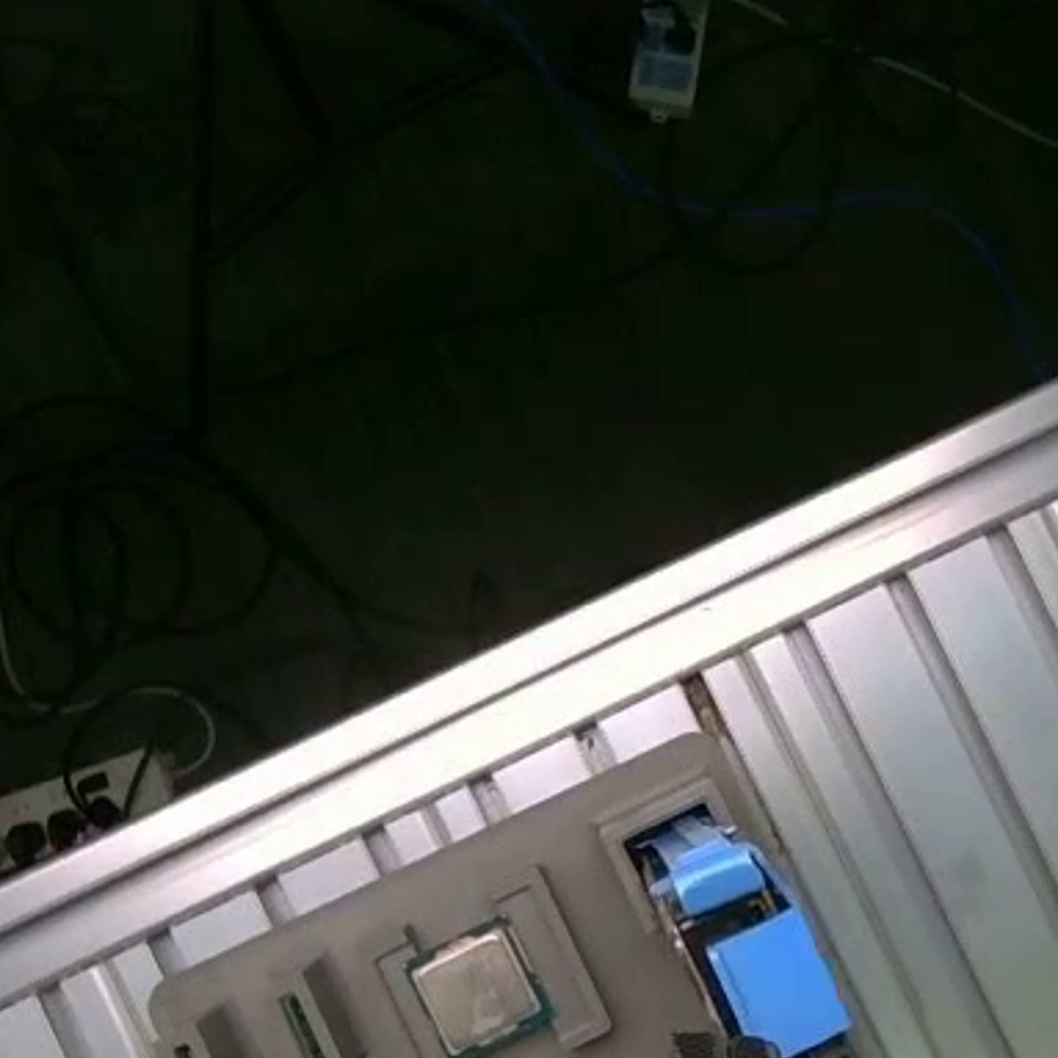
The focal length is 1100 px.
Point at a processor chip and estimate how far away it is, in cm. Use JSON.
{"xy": [473, 982], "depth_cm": 34.8}
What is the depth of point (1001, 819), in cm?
38.0
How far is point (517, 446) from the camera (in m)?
1.202
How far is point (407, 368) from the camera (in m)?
1.199
